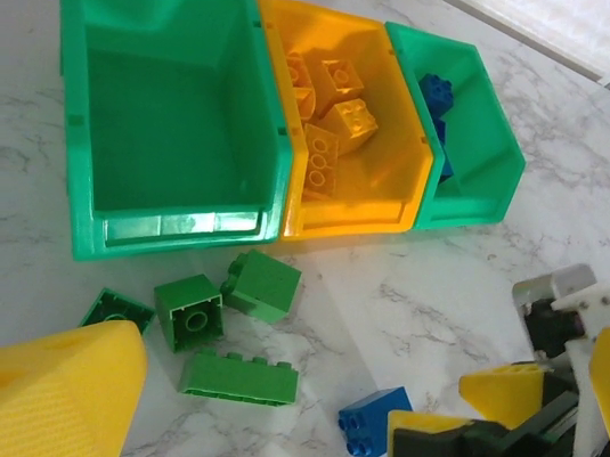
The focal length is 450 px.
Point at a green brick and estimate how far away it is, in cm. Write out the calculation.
Location: (188, 302)
Endpoints: (160, 321), (221, 304)
Apparent span = √((221 − 160)² + (321 − 304)²) = 63 px
Physical span ≈ 3.6 cm
Distance from the camera = focal length × physical span ÷ apparent span = 450 × 3.6 ÷ 63 = 25.7 cm
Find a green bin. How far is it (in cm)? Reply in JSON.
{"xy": [178, 145], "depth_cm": 32.6}
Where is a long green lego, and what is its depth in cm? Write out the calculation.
Location: (232, 378)
Endpoints: (183, 369), (296, 385)
Apparent span = √((296 − 183)² + (385 − 369)²) = 114 px
Physical span ≈ 6.6 cm
Distance from the camera = focal length × physical span ÷ apparent span = 450 × 6.6 ÷ 114 = 26.1 cm
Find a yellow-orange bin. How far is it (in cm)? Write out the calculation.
Location: (381, 177)
Endpoints: (338, 13), (361, 233)
Apparent span = √((361 − 338)² + (233 − 13)²) = 221 px
Physical span ≈ 18.1 cm
Distance from the camera = focal length × physical span ÷ apparent span = 450 × 18.1 ÷ 221 = 36.9 cm
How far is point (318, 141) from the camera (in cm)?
36.9
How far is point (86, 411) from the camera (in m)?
0.078
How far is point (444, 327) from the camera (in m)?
0.391
